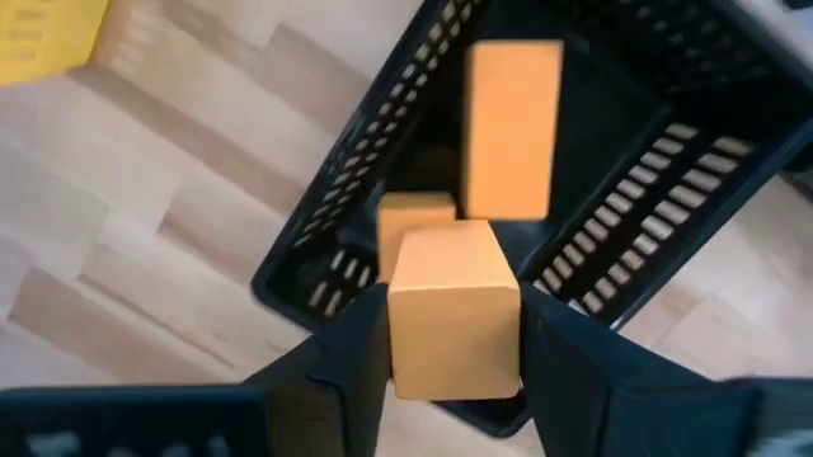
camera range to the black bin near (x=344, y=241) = 0.19m
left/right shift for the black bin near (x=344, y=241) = Left 0.04m
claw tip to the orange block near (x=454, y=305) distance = 0.02m
